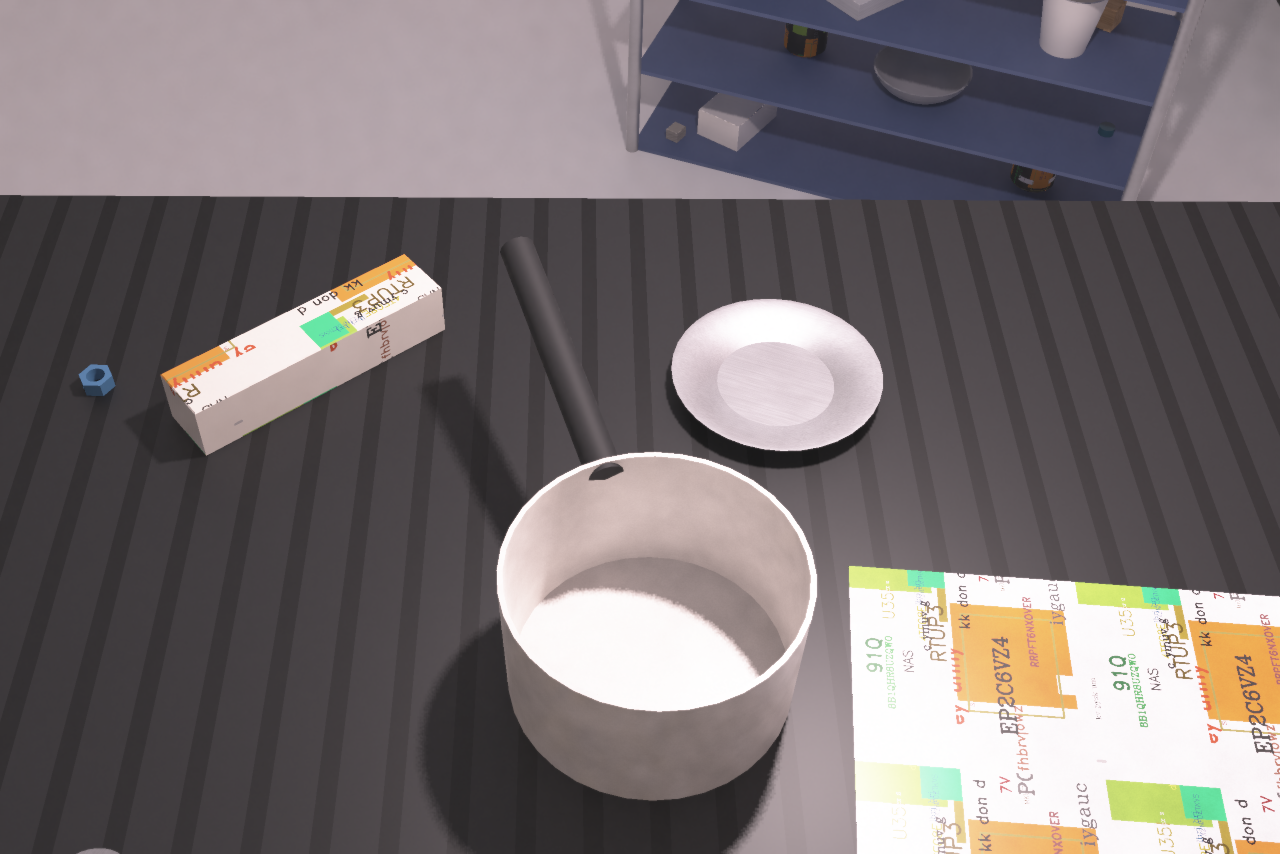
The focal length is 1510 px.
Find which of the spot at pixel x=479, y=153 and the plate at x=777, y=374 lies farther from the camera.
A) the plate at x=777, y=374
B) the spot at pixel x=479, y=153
B
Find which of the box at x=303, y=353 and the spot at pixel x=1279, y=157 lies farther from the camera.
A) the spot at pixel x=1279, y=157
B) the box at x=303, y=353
A
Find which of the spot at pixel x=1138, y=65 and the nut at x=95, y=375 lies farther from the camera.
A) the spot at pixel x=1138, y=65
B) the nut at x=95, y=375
A
